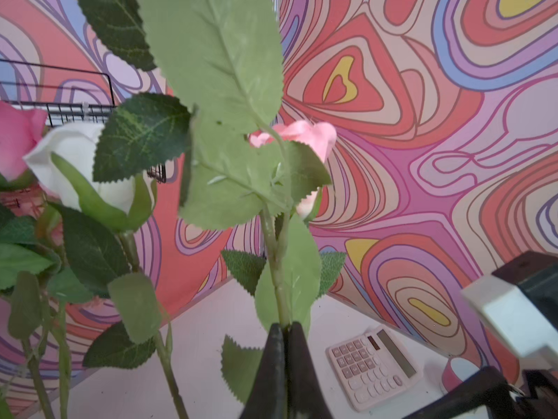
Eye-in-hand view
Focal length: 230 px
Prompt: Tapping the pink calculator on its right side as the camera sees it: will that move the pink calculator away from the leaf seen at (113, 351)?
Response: no

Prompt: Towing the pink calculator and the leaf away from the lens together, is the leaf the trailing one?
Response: yes

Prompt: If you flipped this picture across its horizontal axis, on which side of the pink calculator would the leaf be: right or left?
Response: left

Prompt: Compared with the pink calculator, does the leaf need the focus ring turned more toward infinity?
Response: no

